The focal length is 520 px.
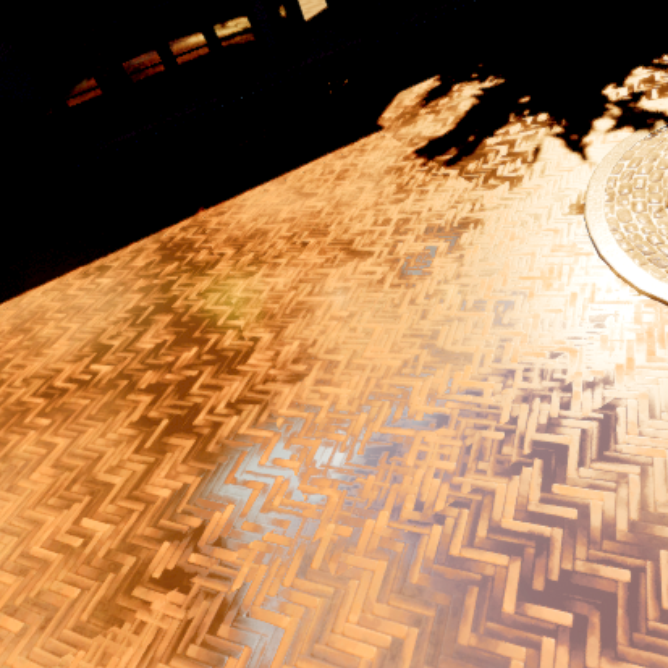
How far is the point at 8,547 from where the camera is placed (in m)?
5.47

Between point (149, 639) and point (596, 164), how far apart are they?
23.7ft

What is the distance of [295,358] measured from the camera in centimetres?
596

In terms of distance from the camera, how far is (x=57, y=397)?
7.06 metres

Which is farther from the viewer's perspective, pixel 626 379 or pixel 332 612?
pixel 626 379

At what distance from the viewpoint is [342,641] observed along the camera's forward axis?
367 centimetres

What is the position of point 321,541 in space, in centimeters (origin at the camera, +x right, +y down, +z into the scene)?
(-7, 160, 425)

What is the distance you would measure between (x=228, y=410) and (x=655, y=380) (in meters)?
4.15

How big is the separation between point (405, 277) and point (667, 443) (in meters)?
3.46

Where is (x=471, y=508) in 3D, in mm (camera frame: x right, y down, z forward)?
(1066, 1317, 3950)

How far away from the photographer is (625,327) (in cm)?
457

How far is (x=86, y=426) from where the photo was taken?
21.0ft

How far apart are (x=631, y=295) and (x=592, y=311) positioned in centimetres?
43

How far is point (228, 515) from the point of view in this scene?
4.77 metres

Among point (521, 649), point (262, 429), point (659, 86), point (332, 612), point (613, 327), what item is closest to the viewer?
point (521, 649)

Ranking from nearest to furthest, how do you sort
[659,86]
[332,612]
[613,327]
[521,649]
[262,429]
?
1. [521,649]
2. [332,612]
3. [613,327]
4. [262,429]
5. [659,86]

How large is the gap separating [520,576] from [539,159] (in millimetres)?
5997

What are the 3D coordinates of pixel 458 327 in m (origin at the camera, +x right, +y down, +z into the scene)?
(1.34, -0.08, 5.37)

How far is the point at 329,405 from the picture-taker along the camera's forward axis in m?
5.26

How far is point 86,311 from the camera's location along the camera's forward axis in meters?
8.54

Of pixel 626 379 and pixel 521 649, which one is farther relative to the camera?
pixel 626 379

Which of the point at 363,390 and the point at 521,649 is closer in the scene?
the point at 521,649

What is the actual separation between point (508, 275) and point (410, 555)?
10.6 ft
